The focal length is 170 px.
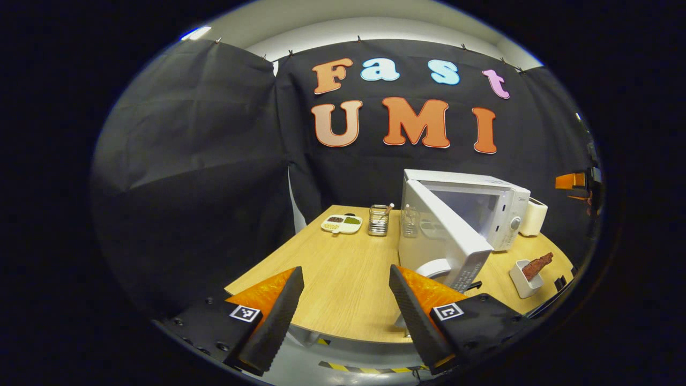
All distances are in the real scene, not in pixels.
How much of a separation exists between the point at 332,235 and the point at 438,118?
33.65 inches

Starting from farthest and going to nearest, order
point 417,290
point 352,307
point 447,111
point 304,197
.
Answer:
point 304,197
point 447,111
point 352,307
point 417,290

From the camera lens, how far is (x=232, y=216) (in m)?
0.707

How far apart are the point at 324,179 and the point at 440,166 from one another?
712 mm

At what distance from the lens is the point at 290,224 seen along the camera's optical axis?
114.3 cm

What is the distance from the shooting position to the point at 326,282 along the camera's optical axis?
0.384 meters

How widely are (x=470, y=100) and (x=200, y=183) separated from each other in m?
1.454

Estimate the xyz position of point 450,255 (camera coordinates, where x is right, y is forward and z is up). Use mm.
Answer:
(118, 153, -74)

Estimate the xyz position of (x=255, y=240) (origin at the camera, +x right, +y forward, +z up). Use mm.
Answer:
(-494, 852, -279)

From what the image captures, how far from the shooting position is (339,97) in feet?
2.795

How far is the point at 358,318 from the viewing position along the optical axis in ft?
0.882

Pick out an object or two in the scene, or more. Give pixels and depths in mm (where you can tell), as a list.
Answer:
- white toaster (533,216)
- white microwave oven (482,206)
- small white dish (523,279)
- clear bottle (379,222)
- wooden table (343,273): 422 mm

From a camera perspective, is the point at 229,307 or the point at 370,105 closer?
the point at 229,307

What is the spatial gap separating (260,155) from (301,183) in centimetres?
36.9

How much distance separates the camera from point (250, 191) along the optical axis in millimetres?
812

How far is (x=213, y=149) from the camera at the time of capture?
58.4 cm

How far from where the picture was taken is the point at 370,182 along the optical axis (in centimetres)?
97.5

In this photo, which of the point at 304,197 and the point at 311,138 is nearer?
the point at 311,138
